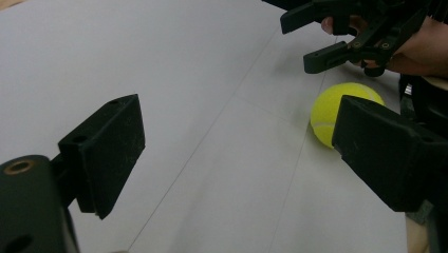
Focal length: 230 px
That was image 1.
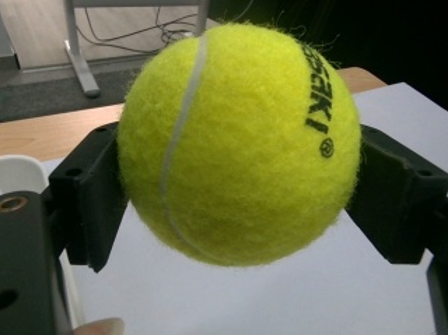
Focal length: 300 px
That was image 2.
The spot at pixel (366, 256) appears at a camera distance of 30 centimeters.
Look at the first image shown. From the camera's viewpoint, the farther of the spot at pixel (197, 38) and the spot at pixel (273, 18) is the spot at pixel (273, 18).
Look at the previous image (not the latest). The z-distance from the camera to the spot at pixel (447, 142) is 6 centimeters.
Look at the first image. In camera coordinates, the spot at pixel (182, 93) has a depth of 25 centimeters.
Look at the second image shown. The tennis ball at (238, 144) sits 7 centimeters from the camera.
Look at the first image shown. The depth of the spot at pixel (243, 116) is 25 centimeters.
